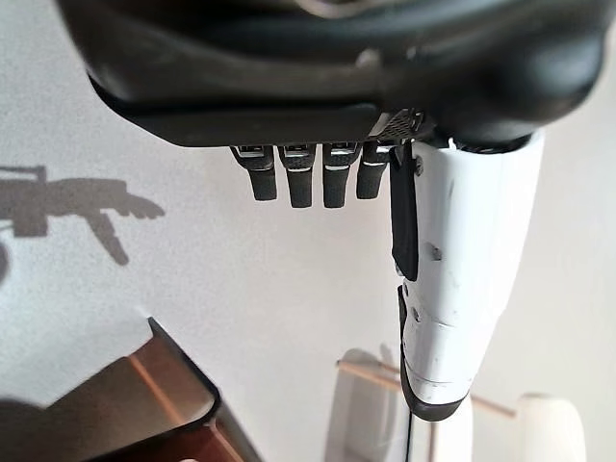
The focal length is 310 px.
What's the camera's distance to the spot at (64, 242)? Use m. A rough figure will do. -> about 0.48m
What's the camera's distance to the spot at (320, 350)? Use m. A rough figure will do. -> about 0.93m
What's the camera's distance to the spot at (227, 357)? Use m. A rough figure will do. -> about 0.69m
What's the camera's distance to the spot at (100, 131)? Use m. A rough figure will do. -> about 0.53m
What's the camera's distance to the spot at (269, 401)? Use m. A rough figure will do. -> about 0.77m
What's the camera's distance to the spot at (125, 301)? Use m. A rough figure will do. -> about 0.54m
